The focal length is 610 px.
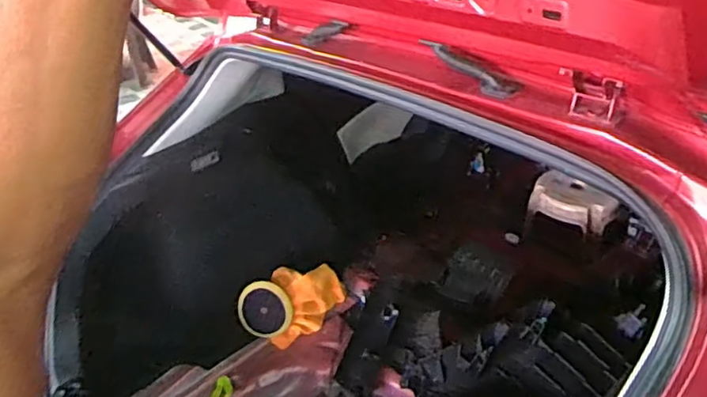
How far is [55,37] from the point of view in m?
0.206

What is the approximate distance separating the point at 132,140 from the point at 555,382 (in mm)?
1103

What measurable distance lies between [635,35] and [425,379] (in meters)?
1.028

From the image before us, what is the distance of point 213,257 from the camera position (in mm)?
1567

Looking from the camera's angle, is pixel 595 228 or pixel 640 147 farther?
pixel 595 228

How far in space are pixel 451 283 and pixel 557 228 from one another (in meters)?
0.615

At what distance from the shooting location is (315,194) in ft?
5.695

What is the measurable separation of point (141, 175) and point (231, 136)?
0.228m

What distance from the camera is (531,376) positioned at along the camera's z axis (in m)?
1.359

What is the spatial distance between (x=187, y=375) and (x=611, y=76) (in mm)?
1327

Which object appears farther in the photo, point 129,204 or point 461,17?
point 129,204

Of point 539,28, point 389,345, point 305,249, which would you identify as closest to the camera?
point 539,28

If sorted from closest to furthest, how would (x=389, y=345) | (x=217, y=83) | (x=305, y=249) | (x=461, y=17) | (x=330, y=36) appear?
(x=461, y=17)
(x=330, y=36)
(x=217, y=83)
(x=389, y=345)
(x=305, y=249)

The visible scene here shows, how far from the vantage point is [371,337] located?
1.572 m

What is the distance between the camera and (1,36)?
202 mm

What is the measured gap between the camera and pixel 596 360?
1.378 m

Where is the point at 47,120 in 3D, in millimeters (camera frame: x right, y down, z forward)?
(-111, -28, 221)

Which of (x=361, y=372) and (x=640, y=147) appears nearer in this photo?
(x=640, y=147)

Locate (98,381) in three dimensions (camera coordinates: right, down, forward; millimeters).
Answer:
(-630, 453, 1508)

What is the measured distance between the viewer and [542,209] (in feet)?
7.723

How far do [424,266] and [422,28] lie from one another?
113.5 centimetres

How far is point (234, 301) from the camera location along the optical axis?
1660 mm

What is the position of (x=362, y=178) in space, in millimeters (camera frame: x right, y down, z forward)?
(32, -71, 2137)
